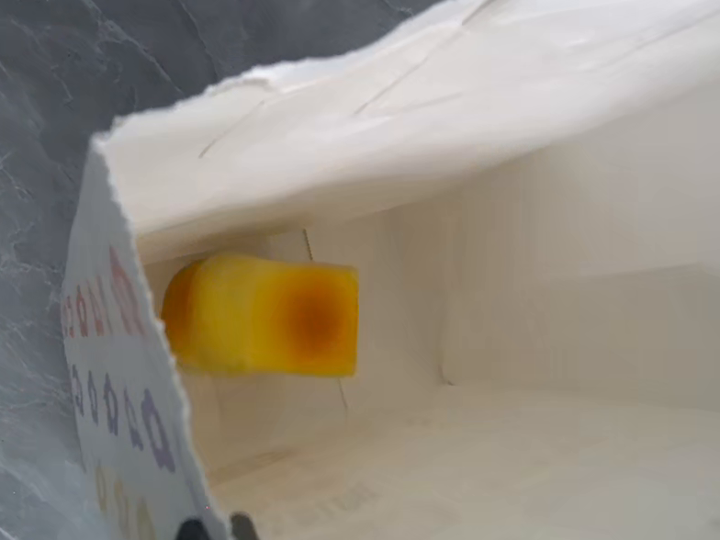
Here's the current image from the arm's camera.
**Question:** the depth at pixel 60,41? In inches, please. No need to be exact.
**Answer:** Approximately 13 in.

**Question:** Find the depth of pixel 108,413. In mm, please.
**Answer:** Approximately 123 mm.

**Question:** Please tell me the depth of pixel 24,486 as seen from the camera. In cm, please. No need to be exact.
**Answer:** Approximately 30 cm.

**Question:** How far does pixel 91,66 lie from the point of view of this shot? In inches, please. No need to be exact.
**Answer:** Approximately 13 in.

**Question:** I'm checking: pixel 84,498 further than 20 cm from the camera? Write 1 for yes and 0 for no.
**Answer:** 1

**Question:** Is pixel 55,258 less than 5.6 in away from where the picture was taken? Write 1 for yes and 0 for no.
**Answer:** 0

